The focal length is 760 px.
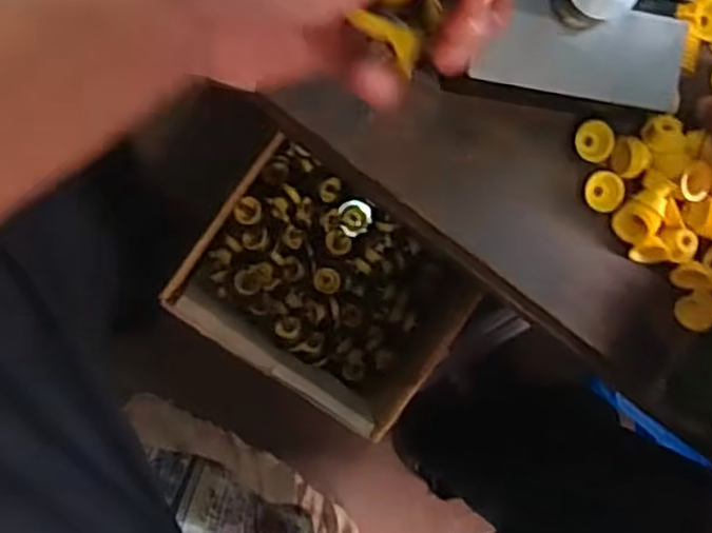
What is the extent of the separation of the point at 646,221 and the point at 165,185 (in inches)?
21.08

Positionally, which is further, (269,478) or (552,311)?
(269,478)

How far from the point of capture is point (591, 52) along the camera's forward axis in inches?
16.68

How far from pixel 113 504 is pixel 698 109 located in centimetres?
40.8

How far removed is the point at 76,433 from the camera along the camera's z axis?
389mm

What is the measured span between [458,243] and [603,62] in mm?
133

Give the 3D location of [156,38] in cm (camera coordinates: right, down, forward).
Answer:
(-6.2, -7.1, 23.5)

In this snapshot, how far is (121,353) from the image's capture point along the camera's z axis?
858 millimetres

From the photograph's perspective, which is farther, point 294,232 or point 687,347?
point 294,232

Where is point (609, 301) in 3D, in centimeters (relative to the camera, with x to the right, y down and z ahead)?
(16.0, 2.2, 48.1)

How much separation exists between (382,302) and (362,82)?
0.500 m

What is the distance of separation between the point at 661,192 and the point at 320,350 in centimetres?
36.5

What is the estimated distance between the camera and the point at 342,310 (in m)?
0.731

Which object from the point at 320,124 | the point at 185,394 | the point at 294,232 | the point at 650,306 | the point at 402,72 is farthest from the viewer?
the point at 185,394

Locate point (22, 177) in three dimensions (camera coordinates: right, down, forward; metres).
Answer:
(-0.116, -0.031, 0.264)

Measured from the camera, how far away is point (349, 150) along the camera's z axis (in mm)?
448

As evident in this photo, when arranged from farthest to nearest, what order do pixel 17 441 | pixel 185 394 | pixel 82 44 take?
pixel 185 394 > pixel 17 441 > pixel 82 44

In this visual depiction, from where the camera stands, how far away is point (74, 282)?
0.386m

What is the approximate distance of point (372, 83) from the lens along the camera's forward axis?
25.8 cm

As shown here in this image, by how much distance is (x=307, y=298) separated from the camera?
716mm

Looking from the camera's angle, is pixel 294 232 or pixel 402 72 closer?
pixel 402 72

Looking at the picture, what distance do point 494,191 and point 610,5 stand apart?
0.120 meters

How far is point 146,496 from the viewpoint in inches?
16.60
